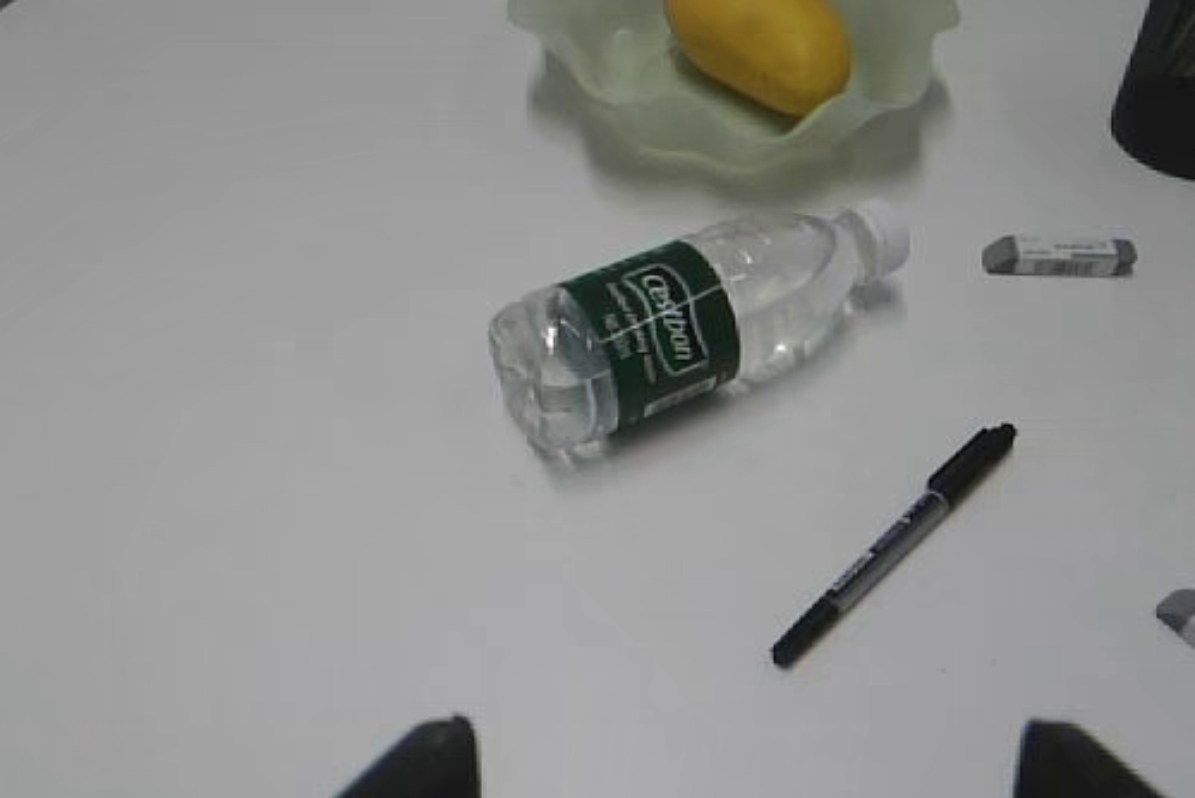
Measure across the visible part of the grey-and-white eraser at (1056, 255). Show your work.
Actual span ≈ 6.6 cm
Endpoints: (983, 254), (1136, 258)
Span in the image = √((1136 - 983)² + (258 - 254)²) = 153 px
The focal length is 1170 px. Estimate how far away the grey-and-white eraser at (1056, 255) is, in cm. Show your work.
Depth = focal length · actual span / span in the image = 1170 · 6.6 / 153 = 50.5 cm
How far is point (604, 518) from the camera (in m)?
0.43
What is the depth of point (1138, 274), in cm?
52.9
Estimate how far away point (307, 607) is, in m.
0.41
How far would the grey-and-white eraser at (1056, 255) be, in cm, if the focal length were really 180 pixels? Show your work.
Depth = focal length · actual span / span in the image = 180 · 6.6 / 153 = 7.8 cm
